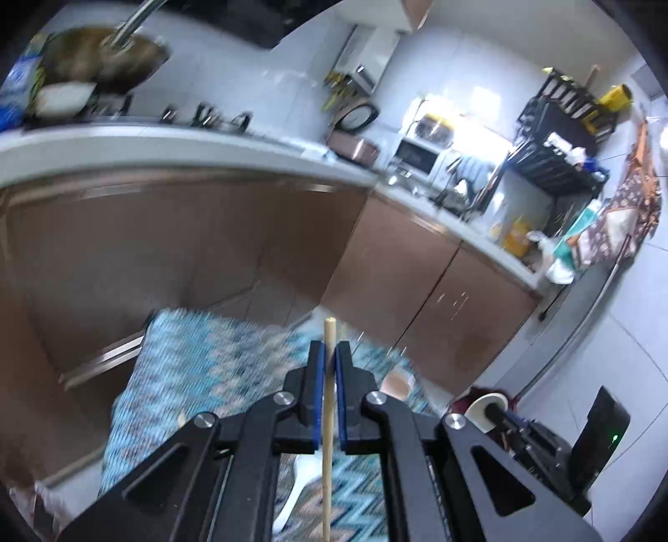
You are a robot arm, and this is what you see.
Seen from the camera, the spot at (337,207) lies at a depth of eight hundred eighty-two millimetres.
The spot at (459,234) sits nine hundred forty-four millimetres from the camera.
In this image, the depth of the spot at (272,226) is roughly six hundred twenty-six millimetres.
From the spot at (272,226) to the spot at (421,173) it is one thousand one hundred fifty-seven millimetres.
